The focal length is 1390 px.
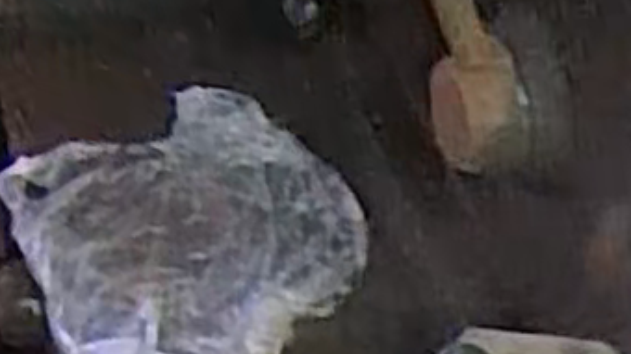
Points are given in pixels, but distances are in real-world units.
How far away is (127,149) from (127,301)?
0.12 m

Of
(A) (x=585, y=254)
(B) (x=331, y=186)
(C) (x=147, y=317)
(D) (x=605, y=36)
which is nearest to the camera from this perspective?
(D) (x=605, y=36)

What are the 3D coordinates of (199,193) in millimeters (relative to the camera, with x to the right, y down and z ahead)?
(-75, 11, 892)

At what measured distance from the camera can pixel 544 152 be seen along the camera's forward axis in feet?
2.20

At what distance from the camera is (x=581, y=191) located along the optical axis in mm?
658

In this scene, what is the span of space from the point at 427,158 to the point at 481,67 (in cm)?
14.9

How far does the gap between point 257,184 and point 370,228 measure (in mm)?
80

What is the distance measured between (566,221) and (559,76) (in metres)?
0.08

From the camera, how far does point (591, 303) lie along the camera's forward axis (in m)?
0.67

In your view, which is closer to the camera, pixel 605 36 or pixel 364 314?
pixel 605 36

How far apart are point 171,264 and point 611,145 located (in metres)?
0.32

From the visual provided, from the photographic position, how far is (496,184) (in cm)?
70.8

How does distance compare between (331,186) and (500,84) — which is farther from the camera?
(331,186)

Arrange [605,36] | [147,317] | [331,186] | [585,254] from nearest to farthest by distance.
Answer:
[605,36] → [585,254] → [147,317] → [331,186]

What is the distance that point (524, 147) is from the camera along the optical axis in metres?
0.68

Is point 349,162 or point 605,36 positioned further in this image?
point 349,162

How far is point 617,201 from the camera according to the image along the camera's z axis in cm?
63.7

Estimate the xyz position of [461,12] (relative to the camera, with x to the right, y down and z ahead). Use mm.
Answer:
(66, -76, 651)

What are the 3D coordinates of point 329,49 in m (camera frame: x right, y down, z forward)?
(0.008, -0.076, 0.833)

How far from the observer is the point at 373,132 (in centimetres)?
84.1

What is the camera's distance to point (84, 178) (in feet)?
2.87

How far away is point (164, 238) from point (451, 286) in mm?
192

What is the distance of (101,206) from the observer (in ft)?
2.84
